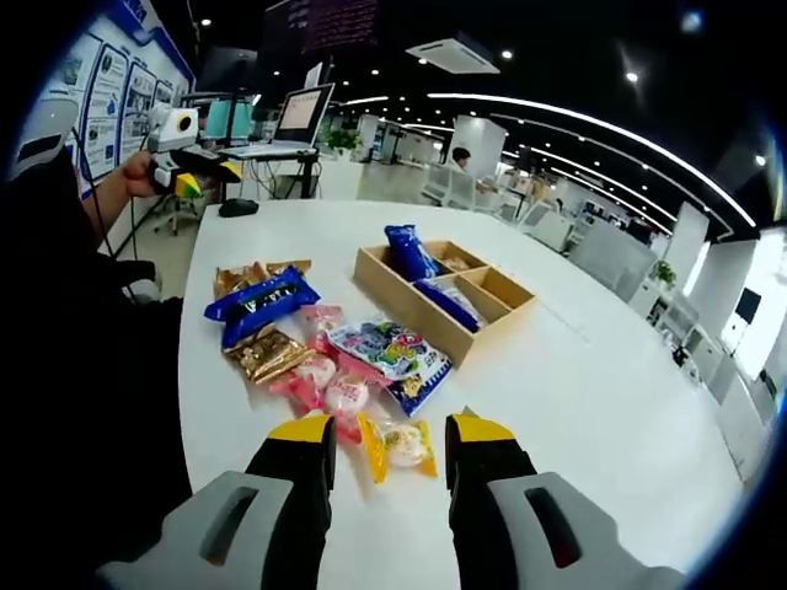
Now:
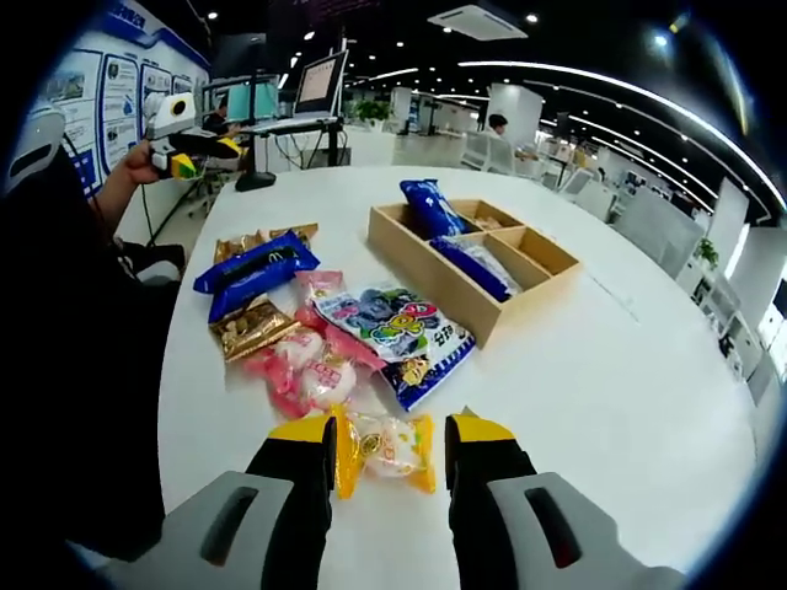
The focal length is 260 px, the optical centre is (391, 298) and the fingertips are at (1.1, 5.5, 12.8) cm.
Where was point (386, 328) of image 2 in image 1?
[387, 354]
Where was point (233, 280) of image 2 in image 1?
[246, 311]
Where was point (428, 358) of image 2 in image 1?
[421, 376]
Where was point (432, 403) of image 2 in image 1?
[425, 411]
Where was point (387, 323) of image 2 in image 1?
[386, 350]
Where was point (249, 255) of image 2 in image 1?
[258, 288]
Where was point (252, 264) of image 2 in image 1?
[262, 297]
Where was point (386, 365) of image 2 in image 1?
[391, 383]
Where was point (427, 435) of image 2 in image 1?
[426, 437]
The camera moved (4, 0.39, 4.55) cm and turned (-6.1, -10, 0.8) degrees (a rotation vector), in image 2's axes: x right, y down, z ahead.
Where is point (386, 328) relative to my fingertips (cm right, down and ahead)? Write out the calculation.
Match in image 1: (387, 354)
Lens distortion: small
Corrected for the turn = (387, 354) rotated by (6.1, 10, -0.8) degrees = (433, 326)
Parallax in x = 433 - 386 = 47 px
Pixels from centre = 433 - 391 = 42 px
Depth = (focal length * move right - pixels from centre * move ahead) / parallax = (260 * 4 - 42 * 4.55) / 47 = (1040 - 191.1) / 47 = 848.9 / 47 = 18.1 cm
Right of the camera = (x - centre x) * depth / focal length = (386 - 391) * 18.1 / 260 = -0.3 cm
Down from the camera = (y - centre y) * depth / focal length = (328 - 298) * 18.1 / 260 = 2.1 cm
Offset = (right, down, depth) - fingertips = (-0.3, 2.1, 18.1) - (1.1, 5.5, 12.8) = (-1.4, -3.4, 5.3) cm
If I closed now, would that point be between the fingertips? no
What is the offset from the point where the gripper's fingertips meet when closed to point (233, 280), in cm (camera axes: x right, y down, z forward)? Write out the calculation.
Match in image 1: (246, 311)
Lens distortion: too large to triangulate
Estimated depth ~ 19.0 cm
Right of the camera ~ -13.4 cm
Down from the camera ~ -1.5 cm
Offset = (right, down, depth) - fingertips = (-13.4, -1.5, 19.0) - (1.1, 5.5, 12.8) = (-14.5, -7.0, 6.2) cm
If I closed now, would that point be between the fingertips? no
